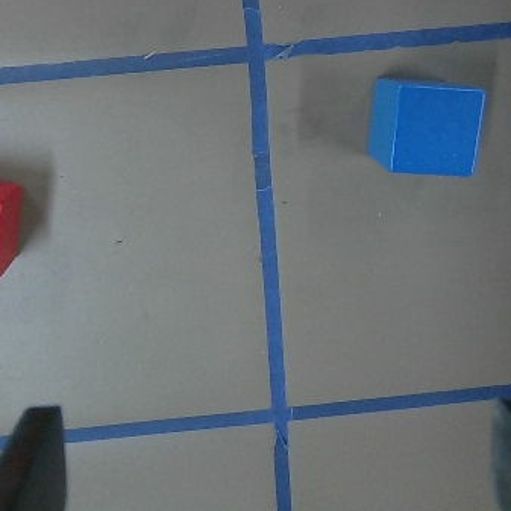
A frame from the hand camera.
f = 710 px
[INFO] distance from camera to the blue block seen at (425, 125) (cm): 38.4
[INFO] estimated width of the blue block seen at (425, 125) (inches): 2.4
